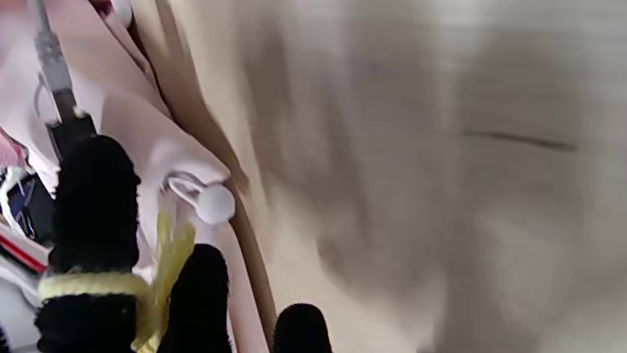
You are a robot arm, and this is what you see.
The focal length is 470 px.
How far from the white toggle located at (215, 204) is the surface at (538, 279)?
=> About 143 mm, straight-line.
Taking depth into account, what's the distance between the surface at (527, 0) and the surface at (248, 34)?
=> Roughly 93 mm.
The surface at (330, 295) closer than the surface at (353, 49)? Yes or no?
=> no
